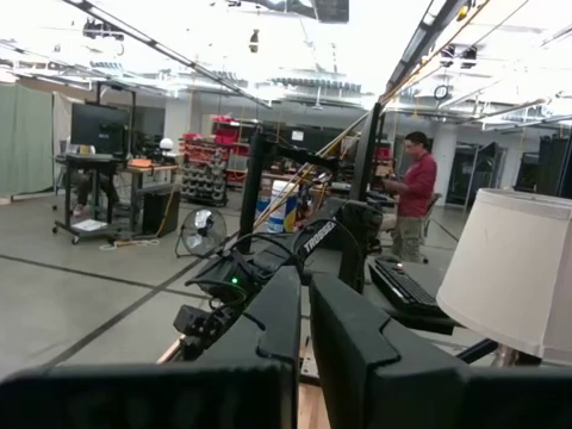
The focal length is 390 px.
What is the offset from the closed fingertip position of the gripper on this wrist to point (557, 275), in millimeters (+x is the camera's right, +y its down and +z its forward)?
(341, 59, 392)

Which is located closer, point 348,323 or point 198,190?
point 348,323

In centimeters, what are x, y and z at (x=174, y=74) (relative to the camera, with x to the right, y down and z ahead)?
(-140.4, -175.8, 480.8)

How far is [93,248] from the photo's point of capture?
11.032 ft

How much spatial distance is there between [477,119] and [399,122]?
0.869m

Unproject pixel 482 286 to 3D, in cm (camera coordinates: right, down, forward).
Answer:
(28.8, 10.6, 57.3)

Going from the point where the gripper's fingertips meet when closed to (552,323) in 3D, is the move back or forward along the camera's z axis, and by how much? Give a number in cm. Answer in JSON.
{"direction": "forward", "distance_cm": 39.5}

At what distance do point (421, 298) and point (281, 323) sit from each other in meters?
1.176

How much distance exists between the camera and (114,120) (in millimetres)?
3500

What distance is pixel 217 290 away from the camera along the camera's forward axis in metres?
0.550

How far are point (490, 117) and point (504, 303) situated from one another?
183.51 inches

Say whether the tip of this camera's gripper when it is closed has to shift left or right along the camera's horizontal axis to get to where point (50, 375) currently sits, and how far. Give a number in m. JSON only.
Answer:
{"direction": "left", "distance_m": 0.028}

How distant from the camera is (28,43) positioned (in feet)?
15.372

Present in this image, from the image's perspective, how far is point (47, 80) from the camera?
15.971 ft

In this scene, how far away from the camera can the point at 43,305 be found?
2.368 metres

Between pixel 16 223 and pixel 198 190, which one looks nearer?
pixel 16 223

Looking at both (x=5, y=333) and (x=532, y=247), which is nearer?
(x=532, y=247)

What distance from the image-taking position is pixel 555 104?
14.270 ft

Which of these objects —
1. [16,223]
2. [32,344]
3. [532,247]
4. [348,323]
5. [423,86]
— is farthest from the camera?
[423,86]

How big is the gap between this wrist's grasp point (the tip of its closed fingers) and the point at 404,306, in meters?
1.085

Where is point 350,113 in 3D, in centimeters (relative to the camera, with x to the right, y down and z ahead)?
(77.9, -121.4, 470.0)

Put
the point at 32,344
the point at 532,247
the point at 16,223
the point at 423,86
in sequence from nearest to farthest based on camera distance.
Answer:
the point at 532,247
the point at 32,344
the point at 16,223
the point at 423,86

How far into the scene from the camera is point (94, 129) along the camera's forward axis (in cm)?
348.8

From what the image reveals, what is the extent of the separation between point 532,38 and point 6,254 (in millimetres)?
5461

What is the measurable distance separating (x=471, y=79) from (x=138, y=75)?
401.6cm

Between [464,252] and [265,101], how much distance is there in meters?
4.449

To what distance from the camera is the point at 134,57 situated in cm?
477.3
